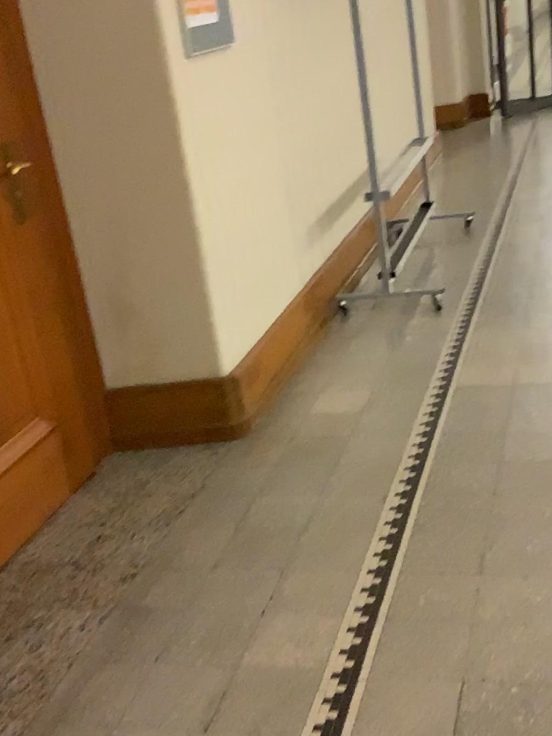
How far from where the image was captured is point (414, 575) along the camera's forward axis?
251 cm

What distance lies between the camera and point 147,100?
10.2 ft

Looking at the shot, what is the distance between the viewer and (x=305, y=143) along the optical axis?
4453 mm

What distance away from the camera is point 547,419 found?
127 inches

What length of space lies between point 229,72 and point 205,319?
0.90 metres

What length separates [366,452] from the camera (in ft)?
10.5

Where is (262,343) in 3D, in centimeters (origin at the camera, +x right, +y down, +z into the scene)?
(-5, -9, 383)

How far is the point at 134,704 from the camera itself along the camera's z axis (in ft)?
7.17

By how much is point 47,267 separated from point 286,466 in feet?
3.17

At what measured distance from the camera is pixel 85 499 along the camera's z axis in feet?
10.3

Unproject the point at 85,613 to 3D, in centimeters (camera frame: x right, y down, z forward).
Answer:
(-48, 62, 254)

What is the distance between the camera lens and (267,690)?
2.16 metres

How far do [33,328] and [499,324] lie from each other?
1.97 metres

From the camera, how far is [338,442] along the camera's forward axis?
3299 millimetres

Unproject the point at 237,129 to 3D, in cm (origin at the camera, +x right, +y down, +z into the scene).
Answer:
(-13, -86, 364)
